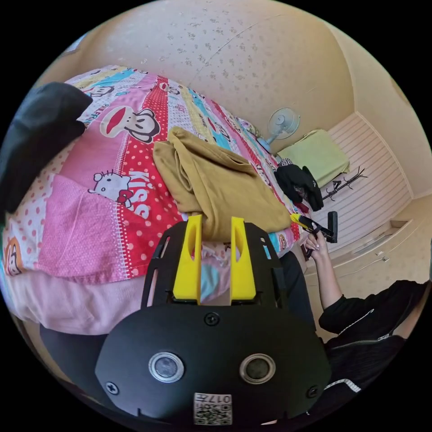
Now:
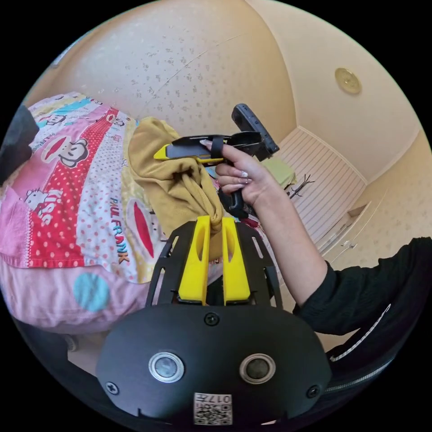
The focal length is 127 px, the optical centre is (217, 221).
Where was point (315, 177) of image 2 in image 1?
[367, 172]
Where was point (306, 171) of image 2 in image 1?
[360, 163]
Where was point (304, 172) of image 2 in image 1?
[358, 163]
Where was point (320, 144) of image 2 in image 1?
[376, 138]
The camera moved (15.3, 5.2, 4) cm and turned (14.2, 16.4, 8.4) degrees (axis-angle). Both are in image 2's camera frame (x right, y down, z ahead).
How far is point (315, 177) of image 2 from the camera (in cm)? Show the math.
Same point in image 1: (367, 172)
Lens distortion: too large to triangulate
Depth by eye ~ 220.4 cm
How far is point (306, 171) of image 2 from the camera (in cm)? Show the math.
Same point in image 1: (360, 163)
Lens distortion: too large to triangulate
Depth by eye ~ 230.3 cm
